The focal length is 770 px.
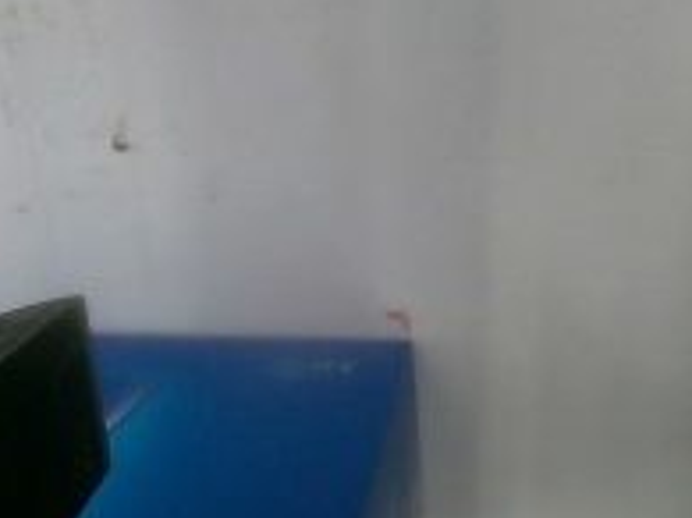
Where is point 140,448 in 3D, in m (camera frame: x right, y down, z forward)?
(-0.068, 0.064, 0.260)

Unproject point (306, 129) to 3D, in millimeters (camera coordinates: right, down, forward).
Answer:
(-15, -51, 310)

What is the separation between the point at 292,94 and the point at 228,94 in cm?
2.6

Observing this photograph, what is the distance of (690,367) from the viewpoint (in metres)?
0.309

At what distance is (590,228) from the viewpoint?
11.81 inches

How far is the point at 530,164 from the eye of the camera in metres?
0.297

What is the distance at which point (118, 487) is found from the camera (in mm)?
237

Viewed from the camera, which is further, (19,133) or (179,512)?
(19,133)

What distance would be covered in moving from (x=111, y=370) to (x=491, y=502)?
0.177 m

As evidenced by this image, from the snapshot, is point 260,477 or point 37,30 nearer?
point 260,477

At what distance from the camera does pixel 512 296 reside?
0.314 meters

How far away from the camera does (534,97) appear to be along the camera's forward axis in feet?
0.948

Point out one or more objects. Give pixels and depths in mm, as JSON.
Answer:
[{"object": "box", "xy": [235, 441], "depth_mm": 261}]

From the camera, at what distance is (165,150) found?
32.4 centimetres

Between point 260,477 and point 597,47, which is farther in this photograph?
point 597,47

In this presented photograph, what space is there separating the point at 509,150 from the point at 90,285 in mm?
192

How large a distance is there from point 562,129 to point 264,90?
0.116 m

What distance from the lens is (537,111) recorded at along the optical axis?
0.290 m
